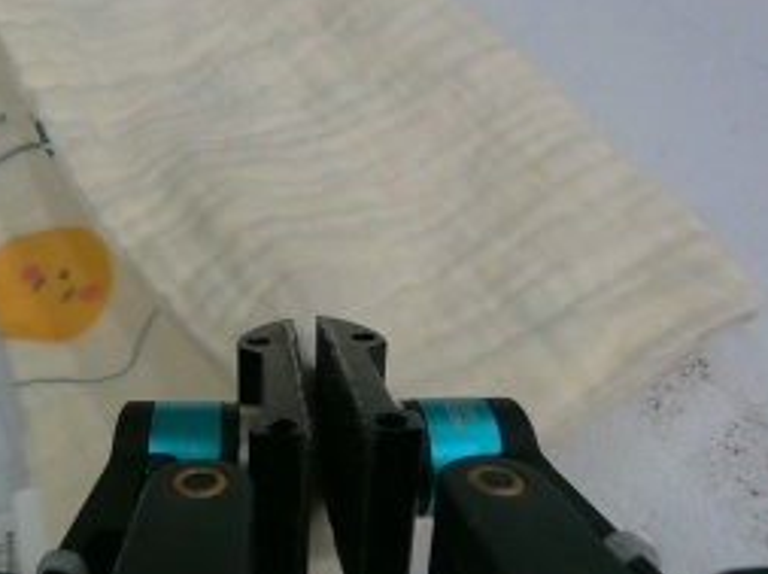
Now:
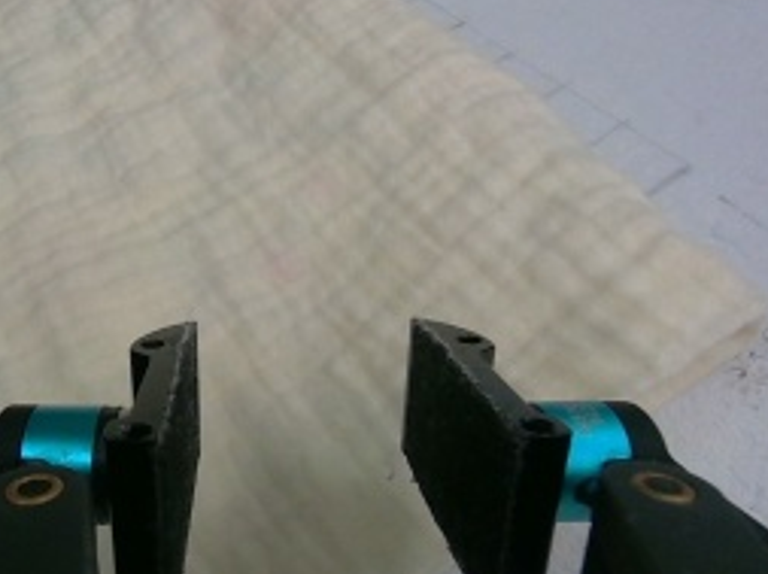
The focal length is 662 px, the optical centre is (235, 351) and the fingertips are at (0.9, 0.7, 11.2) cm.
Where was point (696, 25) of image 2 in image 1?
[676, 53]
